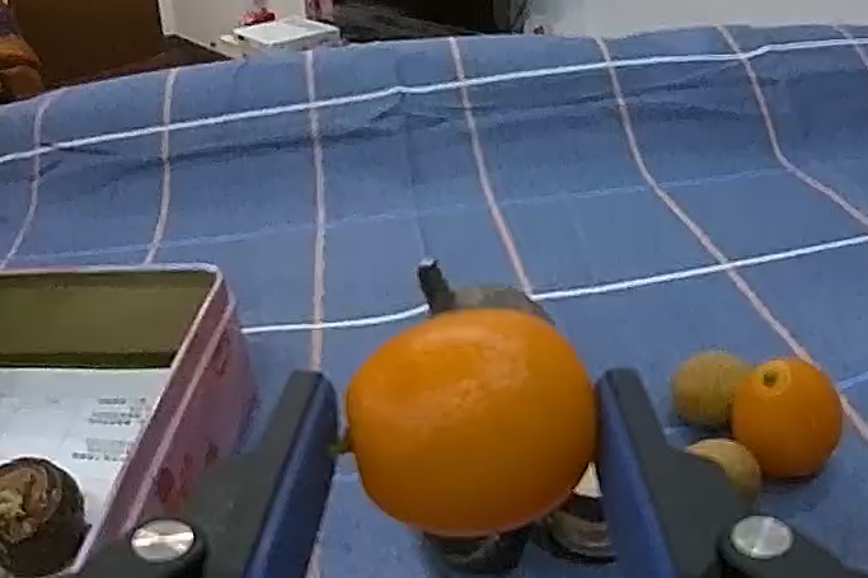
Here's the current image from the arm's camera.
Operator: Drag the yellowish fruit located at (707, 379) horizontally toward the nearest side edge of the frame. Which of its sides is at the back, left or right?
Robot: left
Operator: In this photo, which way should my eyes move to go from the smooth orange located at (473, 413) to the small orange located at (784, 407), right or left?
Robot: right
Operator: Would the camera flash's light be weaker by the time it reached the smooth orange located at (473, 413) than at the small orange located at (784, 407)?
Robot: no
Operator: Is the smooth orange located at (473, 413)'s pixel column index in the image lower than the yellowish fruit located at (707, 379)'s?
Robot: yes
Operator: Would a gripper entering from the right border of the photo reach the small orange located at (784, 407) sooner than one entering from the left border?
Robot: yes
